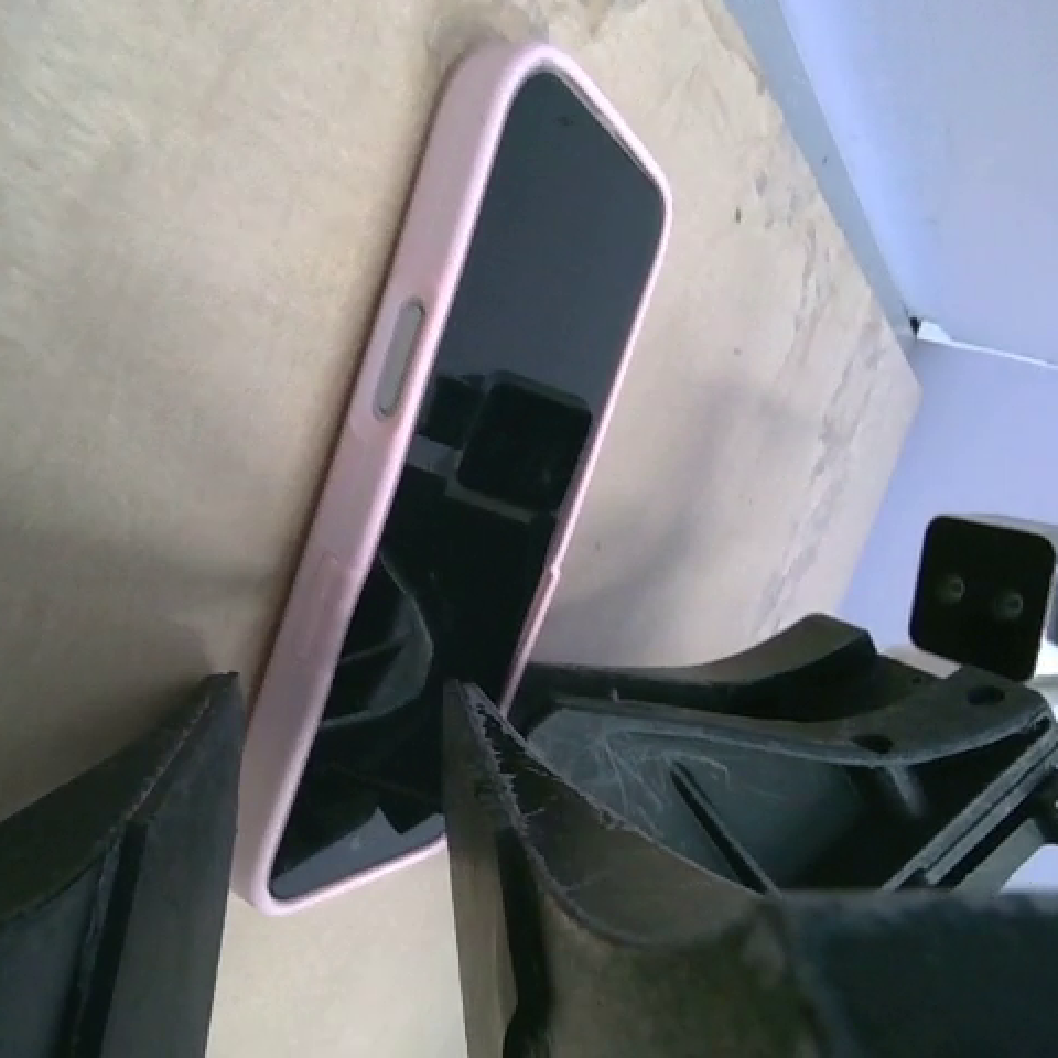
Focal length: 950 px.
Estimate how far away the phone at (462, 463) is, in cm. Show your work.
Physical span: about 14.8 cm
Opposite edges: (329, 896), (583, 72)
Span in the image = sqrt((583 - 329)^2 + (896 - 72)^2) = 862 px
Distance from the camera = focal length * physical span / span in the image = 950 * 14.8 / 862 = 16.3 cm
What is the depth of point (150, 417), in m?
0.121
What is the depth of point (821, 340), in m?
0.366
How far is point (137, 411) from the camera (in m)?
0.119
